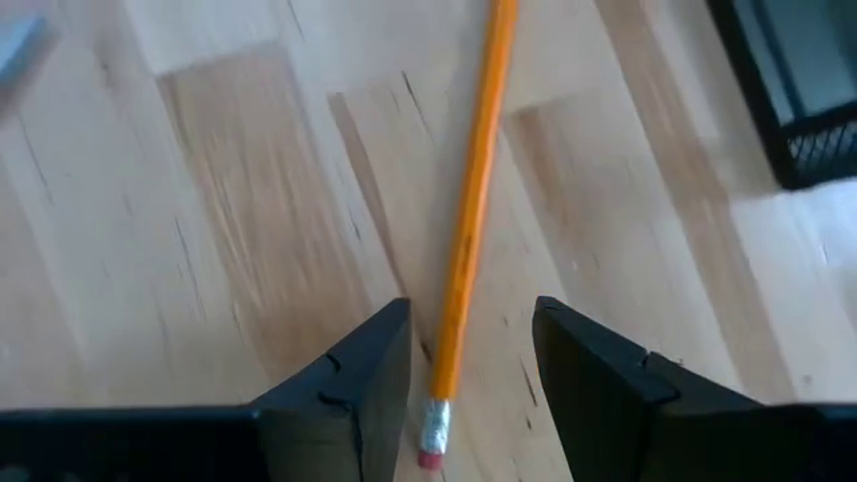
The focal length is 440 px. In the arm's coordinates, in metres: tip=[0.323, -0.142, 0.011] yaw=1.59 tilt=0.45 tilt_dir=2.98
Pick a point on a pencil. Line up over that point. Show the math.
Pencil: pixel (468, 213)
Where the gripper would land: (469, 311)
Offset right in the image ≈ 0.000 m
Offset up in the image ≈ 0.028 m
Image right, in the arm's axes = (cos(yaw), sin(yaw)) = (cos(1.59), sin(1.59)) = (-0.019, 1.000)
Image up, in the arm's axes = (-sin(yaw), cos(yaw)) = (-1.000, -0.019)
Move = offset right × image right + offset up × image up = 0.000 × (-0.019, 1.000) + 0.028 × (-1.000, -0.019) = (-0.028, -0.001) m
Target = tip + move = (0.323, -0.142) + (-0.028, -0.001) = (0.295, -0.143) m
Length of the move = √((-0.028)² + (-0.001)²) = 0.028 m
Already lined up (within 0.02 m)? 0.028 ≥ 0.02, so no
